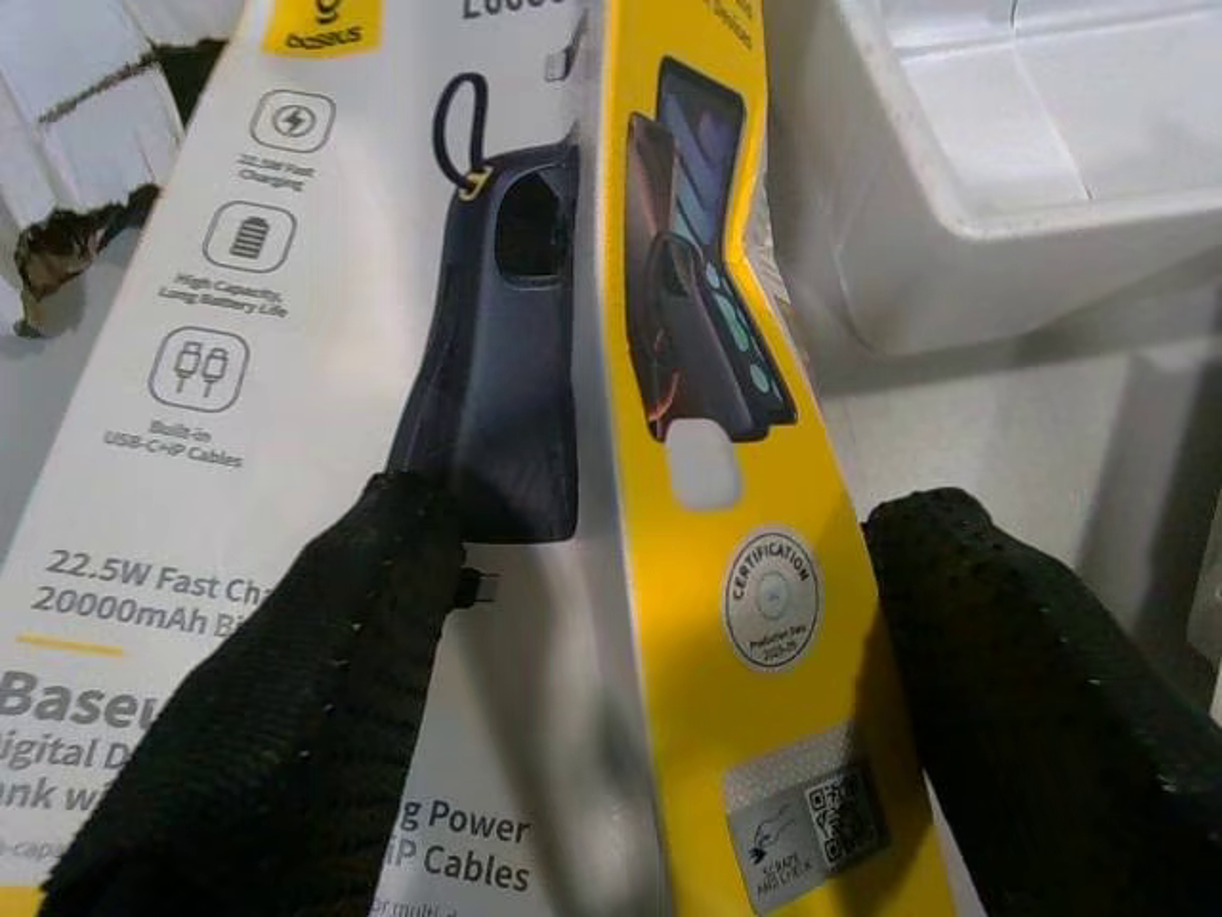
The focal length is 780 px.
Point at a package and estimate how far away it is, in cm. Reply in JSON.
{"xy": [443, 243], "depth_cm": 12.1}
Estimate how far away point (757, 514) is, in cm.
8.5
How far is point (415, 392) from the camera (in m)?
0.11
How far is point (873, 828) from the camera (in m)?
0.08
